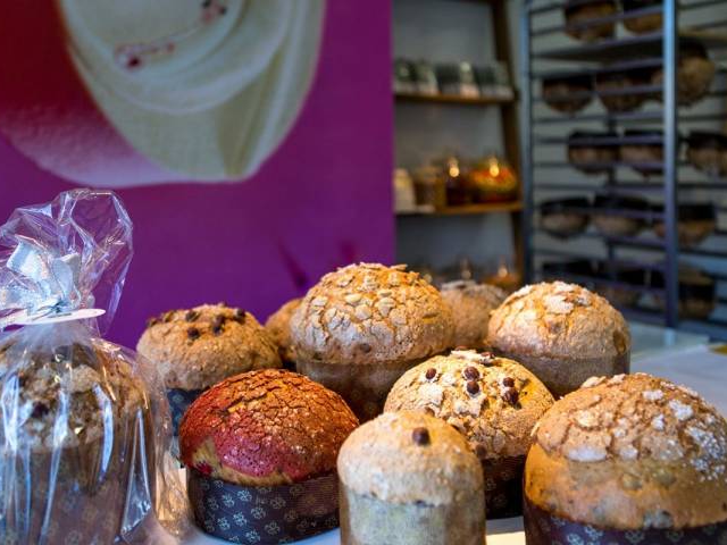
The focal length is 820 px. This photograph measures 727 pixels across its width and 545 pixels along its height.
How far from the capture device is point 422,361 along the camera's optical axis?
4.04 feet

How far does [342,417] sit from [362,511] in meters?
0.24

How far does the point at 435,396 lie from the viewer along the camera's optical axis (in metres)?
1.02

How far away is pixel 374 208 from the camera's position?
134 inches

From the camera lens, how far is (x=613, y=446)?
850 millimetres

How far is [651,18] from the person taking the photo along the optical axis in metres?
3.10

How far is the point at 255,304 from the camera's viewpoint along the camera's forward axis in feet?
10.3

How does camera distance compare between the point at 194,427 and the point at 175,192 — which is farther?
the point at 175,192

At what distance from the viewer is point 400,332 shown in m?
1.22

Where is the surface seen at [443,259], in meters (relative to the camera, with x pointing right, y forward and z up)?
(0.45, 4.54, 0.07)

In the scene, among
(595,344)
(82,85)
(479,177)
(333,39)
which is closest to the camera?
(595,344)

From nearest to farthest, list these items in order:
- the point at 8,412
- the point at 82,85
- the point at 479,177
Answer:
the point at 8,412 → the point at 82,85 → the point at 479,177

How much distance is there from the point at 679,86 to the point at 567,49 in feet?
1.64

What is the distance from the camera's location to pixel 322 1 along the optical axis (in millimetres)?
3156

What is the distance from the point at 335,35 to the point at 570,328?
88.5 inches

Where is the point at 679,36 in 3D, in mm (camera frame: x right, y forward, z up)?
(1087, 2795, 810)

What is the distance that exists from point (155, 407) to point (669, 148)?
7.51ft

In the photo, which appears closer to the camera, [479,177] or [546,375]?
[546,375]

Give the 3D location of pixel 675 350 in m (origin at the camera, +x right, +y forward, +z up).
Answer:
(0.80, 2.08, -0.20)

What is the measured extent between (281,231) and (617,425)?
7.85 feet

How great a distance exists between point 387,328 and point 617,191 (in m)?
3.07

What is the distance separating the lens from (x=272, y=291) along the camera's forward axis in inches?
124

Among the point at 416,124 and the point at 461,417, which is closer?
the point at 461,417
